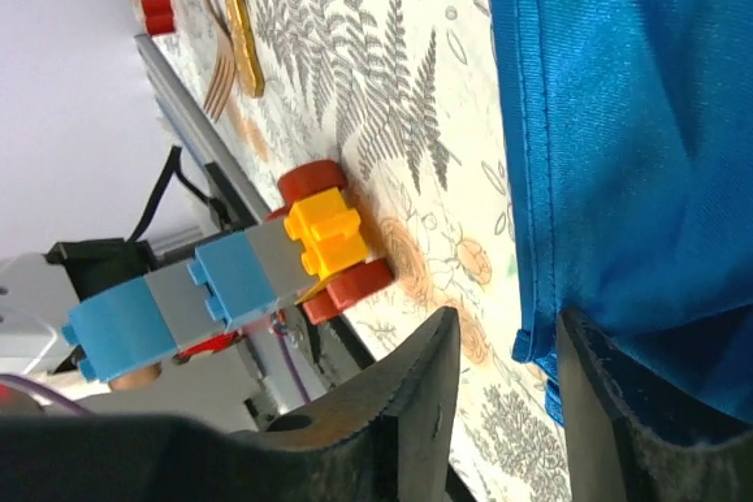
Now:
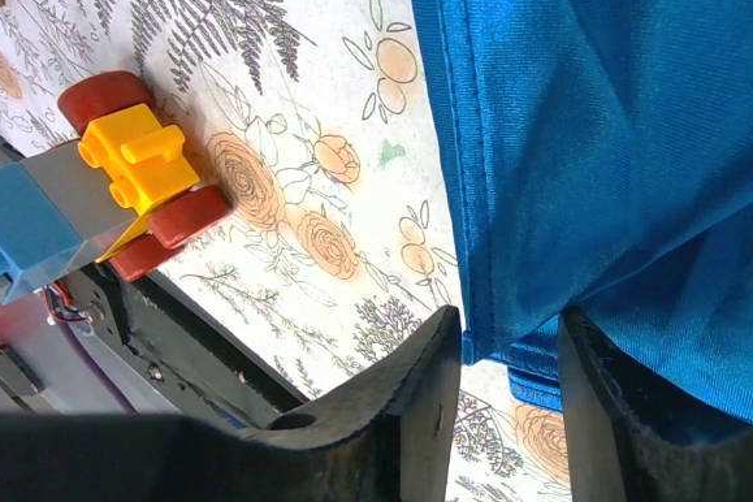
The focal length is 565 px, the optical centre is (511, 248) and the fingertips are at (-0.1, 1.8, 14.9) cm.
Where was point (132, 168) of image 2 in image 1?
[317, 244]
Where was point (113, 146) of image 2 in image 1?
[307, 224]
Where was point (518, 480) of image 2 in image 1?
out of view
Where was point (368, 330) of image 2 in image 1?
[493, 414]
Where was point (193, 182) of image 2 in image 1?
[364, 256]
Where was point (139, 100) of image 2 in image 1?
[334, 184]
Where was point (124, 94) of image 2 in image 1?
[324, 178]
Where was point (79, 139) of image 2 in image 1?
[287, 214]
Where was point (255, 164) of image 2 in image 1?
[413, 249]
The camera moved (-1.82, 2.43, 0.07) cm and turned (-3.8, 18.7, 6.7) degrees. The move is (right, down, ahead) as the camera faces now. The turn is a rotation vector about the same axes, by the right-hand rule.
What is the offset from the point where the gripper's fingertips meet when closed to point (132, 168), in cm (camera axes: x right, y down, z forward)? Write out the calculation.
In image 1: (317, 244)
Lens distortion: small
Corrected for the turn = (317, 244) rotated by (3.8, -18.7, -6.7) degrees = (74, 241)
Parallax in y = 241 - 168 = 73 px
Pixels from centre = 241 - 248 = -7 px
Depth = (focal length * move down - pixels from centre * move ahead) / parallax = (565 * 2.43 - (-7) * 0.07) / 73 = (1372.95 - (-0.49)) / 73 = 1373.44 / 73 = 18.8 cm
Right of the camera ~ -12.8 cm
Down from the camera ~ -2.7 cm
Offset = (right, down, depth) - fingertips = (-12.8, -2.7, 18.8) - (-0.1, 1.8, 14.9) = (-12.7, -4.5, 3.9) cm
Between the fingers? no
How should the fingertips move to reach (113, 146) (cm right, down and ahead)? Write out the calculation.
In image 1: (307, 224)
Lens distortion: small
Corrected for the turn = (307, 224) rotated by (3.8, -18.7, -6.7) degrees = (55, 219)
Parallax in y = 219 - 146 = 73 px
Pixels from centre = 219 - 248 = -29 px
Depth = (focal length * move down - pixels from centre * move ahead) / parallax = (565 * 2.43 - (-29) * 0.07) / 73 = (1372.95 - (-2.03)) / 73 = 1374.98 / 73 = 18.8 cm
Right of the camera ~ -13.4 cm
Down from the camera ~ -3.5 cm
Offset = (right, down, depth) - fingertips = (-13.4, -3.5, 18.8) - (-0.1, 1.8, 14.9) = (-13.3, -5.3, 3.9) cm
Between the fingers? no
